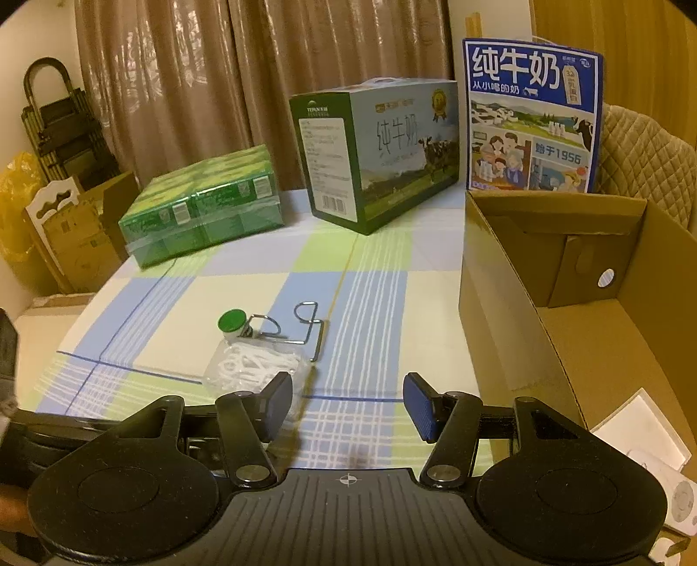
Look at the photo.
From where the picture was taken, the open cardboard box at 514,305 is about 6.0 inches away.
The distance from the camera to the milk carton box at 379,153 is 15.7 inches.
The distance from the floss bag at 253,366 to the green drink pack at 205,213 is 11.5 inches.
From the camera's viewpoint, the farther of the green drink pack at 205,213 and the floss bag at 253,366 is the green drink pack.
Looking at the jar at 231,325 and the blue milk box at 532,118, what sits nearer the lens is the jar.
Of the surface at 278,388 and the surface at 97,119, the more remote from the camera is the surface at 97,119.
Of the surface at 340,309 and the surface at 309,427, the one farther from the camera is the surface at 340,309.
